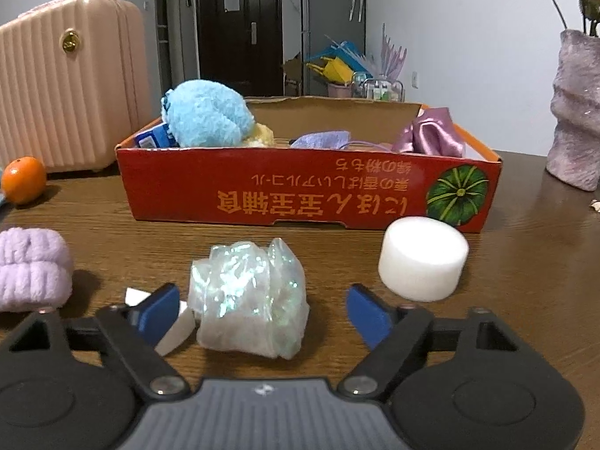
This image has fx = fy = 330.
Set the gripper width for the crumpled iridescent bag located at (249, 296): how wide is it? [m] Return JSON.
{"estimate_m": 0.057}
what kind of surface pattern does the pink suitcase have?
vertical ridges
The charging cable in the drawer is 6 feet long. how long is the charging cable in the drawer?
6 feet
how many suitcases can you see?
There is one suitcase.
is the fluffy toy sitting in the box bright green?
no, it's light blue
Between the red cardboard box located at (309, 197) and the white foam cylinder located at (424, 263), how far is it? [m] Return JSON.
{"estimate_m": 0.104}
